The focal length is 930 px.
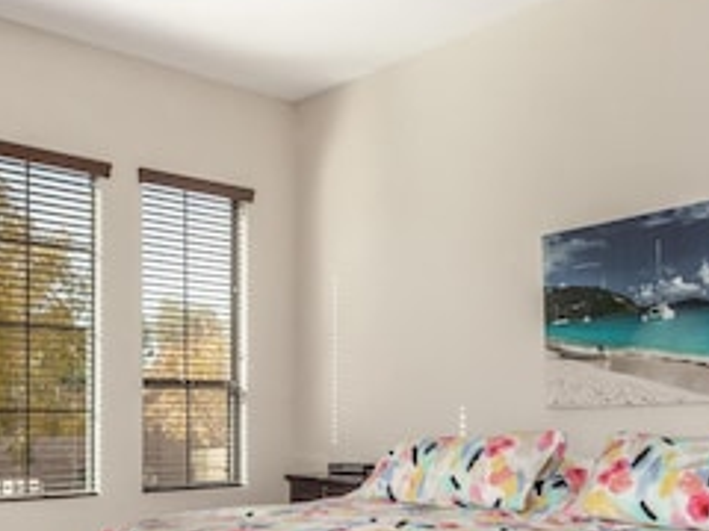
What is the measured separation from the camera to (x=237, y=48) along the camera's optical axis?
487 centimetres

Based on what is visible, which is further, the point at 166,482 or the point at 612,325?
the point at 166,482

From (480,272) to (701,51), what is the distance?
128cm

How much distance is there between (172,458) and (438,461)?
169 centimetres

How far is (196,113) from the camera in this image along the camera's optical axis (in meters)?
5.17

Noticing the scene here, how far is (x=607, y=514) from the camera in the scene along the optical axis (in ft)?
10.7

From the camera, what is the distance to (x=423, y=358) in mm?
4756

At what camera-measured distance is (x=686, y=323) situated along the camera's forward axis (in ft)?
12.4

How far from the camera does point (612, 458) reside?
135 inches

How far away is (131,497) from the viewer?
455 cm

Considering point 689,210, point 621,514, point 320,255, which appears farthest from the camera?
point 320,255

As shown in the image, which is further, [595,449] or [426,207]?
[426,207]

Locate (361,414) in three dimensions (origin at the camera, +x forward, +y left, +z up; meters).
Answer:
(5.02, -0.03, -0.81)

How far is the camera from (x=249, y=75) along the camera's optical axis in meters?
5.24

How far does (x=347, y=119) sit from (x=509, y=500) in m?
2.59

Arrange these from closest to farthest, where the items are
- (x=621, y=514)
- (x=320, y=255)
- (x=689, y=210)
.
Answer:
(x=621, y=514), (x=689, y=210), (x=320, y=255)

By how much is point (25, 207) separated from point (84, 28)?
901 millimetres

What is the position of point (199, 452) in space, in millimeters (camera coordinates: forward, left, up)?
(4965, 853, -1029)

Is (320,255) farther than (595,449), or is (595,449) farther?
(320,255)

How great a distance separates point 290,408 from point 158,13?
228 centimetres

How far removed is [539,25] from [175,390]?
249 centimetres

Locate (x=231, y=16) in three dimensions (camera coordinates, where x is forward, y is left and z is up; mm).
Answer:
(4492, 589, 1135)

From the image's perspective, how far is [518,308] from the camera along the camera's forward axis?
4.40 meters
